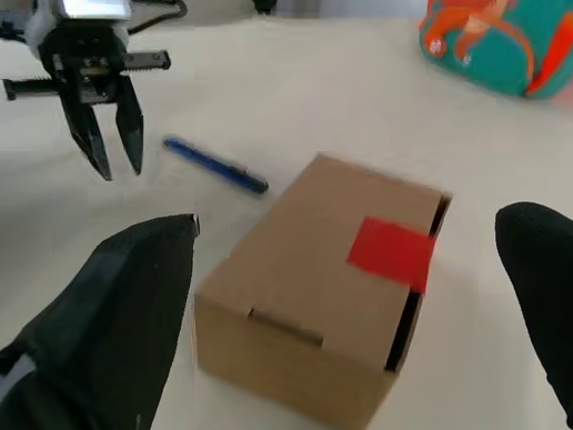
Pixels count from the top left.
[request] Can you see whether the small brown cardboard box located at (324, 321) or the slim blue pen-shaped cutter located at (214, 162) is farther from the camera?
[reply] slim blue pen-shaped cutter
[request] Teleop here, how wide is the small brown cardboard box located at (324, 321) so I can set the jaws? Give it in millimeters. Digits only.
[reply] 94
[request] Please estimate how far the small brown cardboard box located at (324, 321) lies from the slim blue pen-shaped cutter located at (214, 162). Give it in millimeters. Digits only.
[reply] 226
